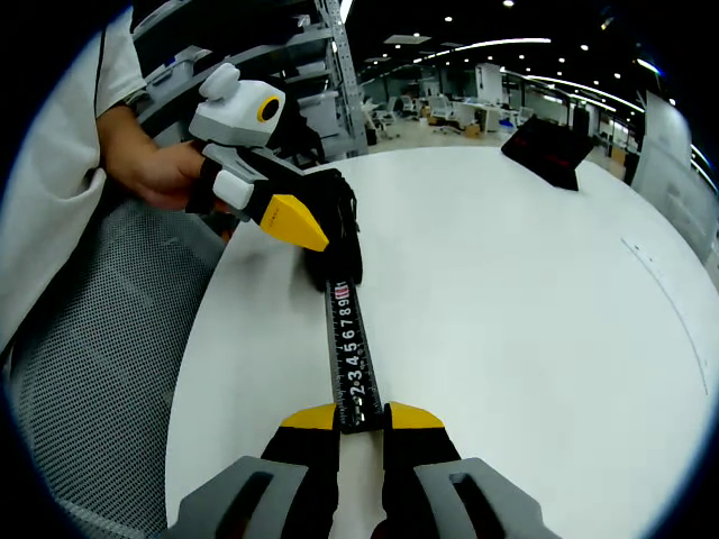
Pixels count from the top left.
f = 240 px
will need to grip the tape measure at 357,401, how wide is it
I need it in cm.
2.4
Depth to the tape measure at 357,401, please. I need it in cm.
11.1
